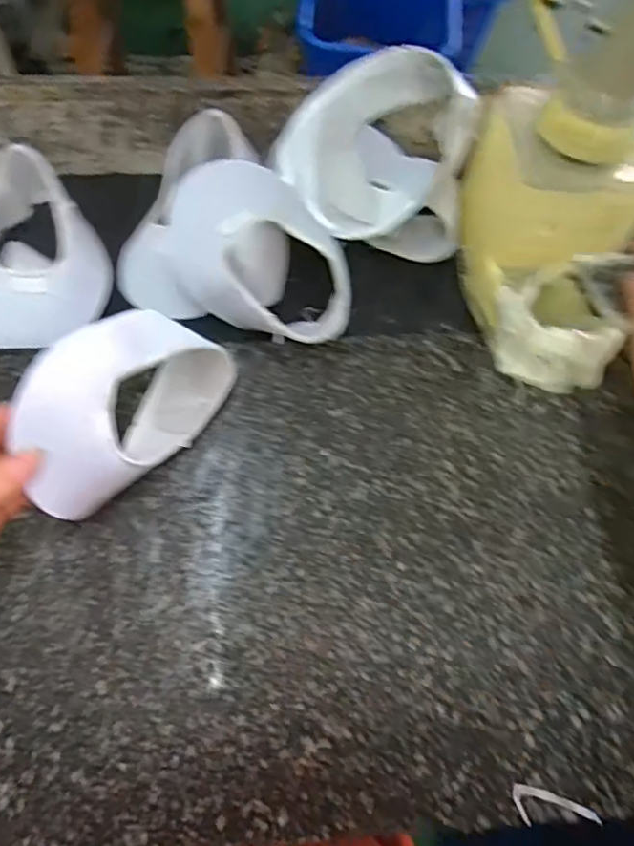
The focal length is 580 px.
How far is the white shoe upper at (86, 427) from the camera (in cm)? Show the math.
Opposite edges: (26, 494), (229, 353)
Actual size: about 16.9 cm
Size in pixels = sqrt((229 - 26)^2 + (494 - 353)^2) = 247 px
Depth = focal length * actual size / size in pixels = 580 * 16.9 / 247 = 39.7 cm
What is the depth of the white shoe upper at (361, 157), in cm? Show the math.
Opposite edges: (273, 143), (471, 142)
Actual size: about 16.4 cm
Size in pixels = sqrt((471 - 273)^2 + (143 - 142)^2) = 198 px
Depth = focal length * actual size / size in pixels = 580 * 16.4 / 198 = 48.0 cm
